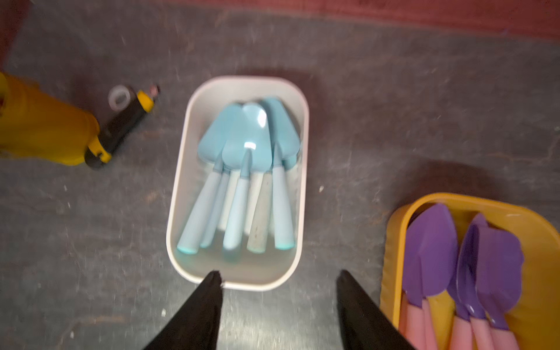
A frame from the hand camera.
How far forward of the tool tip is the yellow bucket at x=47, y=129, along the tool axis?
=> 20.4cm
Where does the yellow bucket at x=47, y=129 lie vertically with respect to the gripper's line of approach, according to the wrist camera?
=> up by 1.4cm
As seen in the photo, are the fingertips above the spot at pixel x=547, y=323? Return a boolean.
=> true
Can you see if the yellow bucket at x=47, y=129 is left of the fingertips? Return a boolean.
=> true
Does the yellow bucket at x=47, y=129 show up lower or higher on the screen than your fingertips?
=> higher
